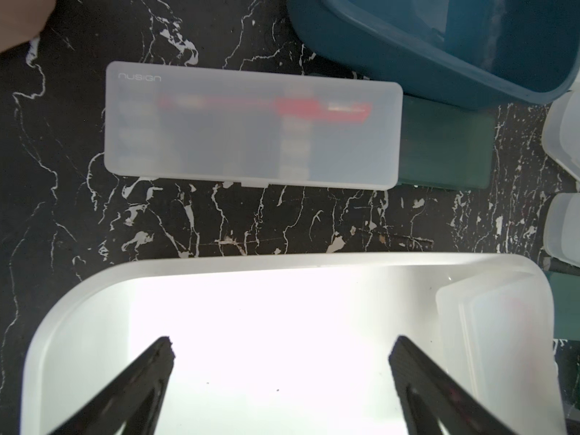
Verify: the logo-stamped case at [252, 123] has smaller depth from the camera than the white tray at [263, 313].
yep

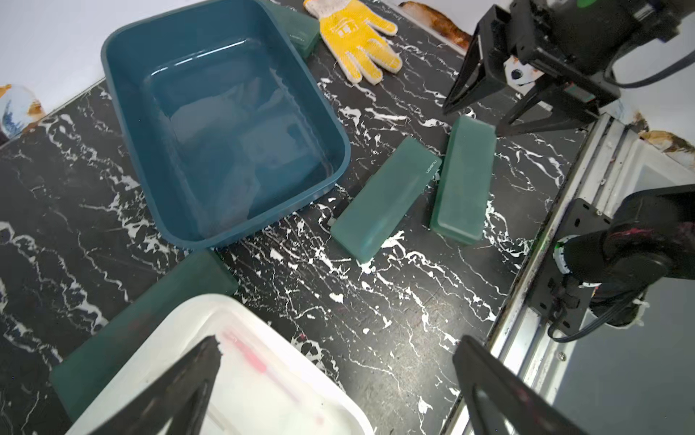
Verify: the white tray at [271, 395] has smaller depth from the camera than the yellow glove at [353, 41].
yep

